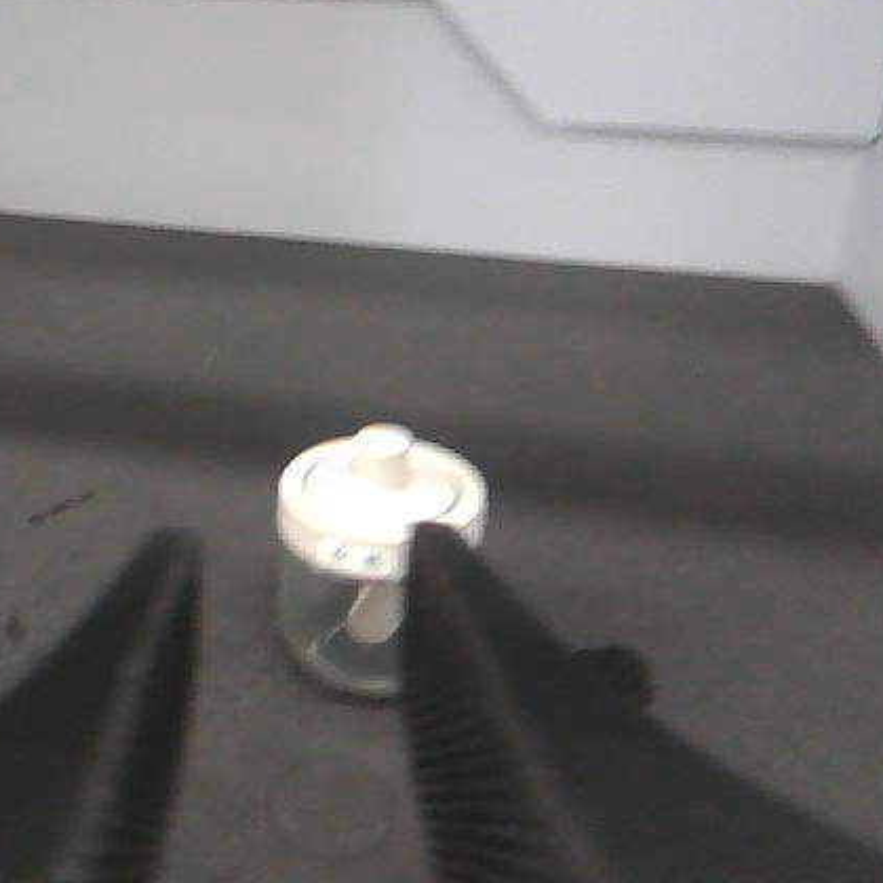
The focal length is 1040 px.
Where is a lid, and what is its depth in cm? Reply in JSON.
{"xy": [355, 494], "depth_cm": 40.6}
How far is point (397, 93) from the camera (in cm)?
91.5
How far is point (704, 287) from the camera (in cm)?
87.3
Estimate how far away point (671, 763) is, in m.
0.075
